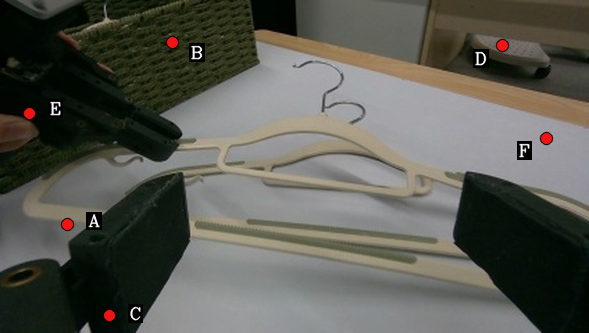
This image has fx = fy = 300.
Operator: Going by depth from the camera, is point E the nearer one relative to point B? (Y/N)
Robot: Y
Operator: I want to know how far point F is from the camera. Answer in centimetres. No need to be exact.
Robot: 30
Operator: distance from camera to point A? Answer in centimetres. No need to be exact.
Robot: 27
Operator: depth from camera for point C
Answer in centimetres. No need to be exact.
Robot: 6
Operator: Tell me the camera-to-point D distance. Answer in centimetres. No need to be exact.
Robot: 158
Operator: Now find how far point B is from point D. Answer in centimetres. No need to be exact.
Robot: 180
